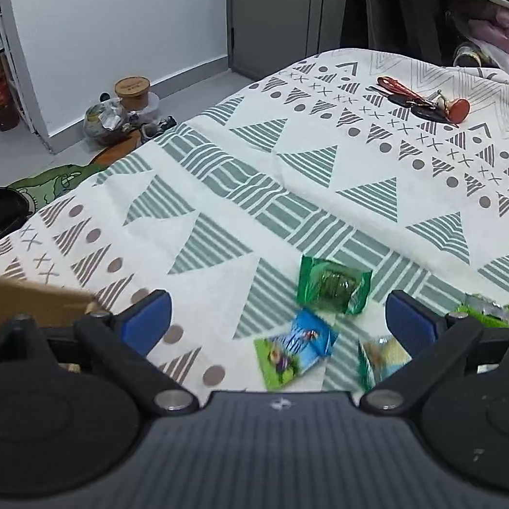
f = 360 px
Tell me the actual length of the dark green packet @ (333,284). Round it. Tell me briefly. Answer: Estimated 2 inches.
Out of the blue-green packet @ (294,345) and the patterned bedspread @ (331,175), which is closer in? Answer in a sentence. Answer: That's the blue-green packet.
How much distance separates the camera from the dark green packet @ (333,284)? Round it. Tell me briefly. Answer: Somewhere near 11 inches.
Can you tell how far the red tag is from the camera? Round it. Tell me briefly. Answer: Estimated at 19 inches.
